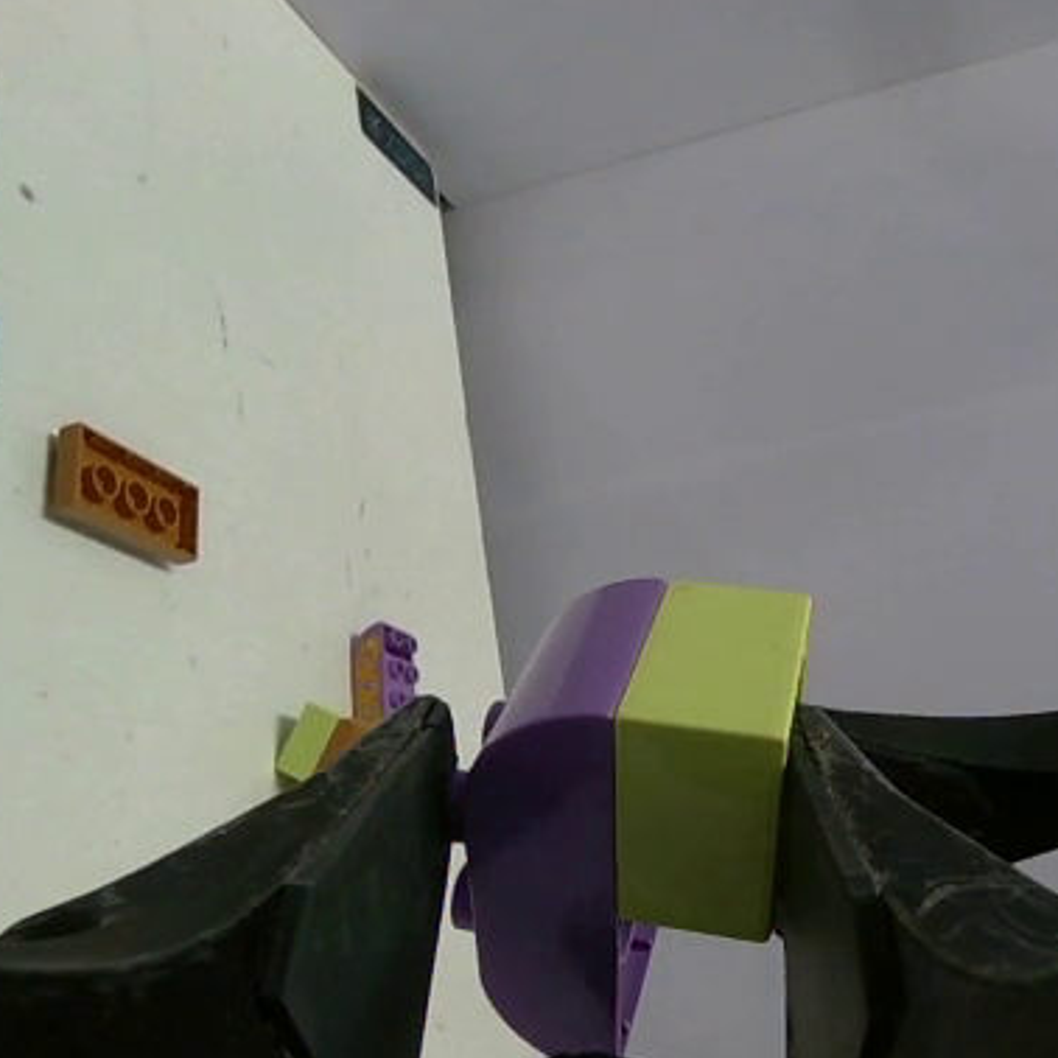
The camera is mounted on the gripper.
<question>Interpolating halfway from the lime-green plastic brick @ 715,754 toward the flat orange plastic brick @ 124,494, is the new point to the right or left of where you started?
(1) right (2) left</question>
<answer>2</answer>
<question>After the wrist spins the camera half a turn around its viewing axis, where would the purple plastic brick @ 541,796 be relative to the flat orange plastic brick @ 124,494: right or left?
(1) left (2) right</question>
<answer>1</answer>
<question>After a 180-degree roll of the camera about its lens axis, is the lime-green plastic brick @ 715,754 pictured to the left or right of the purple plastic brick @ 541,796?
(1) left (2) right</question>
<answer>1</answer>
